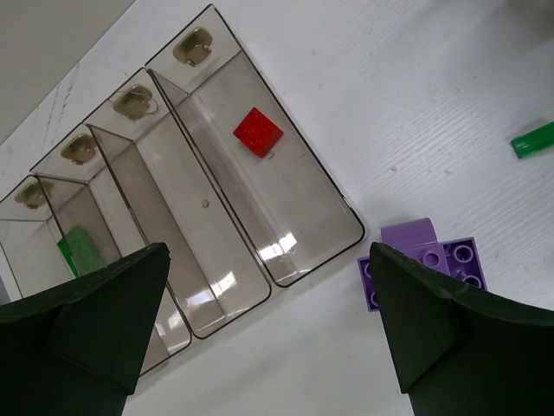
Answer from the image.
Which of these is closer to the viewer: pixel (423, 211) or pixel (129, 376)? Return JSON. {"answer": "pixel (129, 376)"}
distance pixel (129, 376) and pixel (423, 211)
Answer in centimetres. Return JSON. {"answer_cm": 24}
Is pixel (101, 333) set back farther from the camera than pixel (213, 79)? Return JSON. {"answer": false}
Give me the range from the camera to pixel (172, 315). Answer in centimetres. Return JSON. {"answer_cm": 34}
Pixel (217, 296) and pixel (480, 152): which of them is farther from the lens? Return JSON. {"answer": "pixel (217, 296)"}
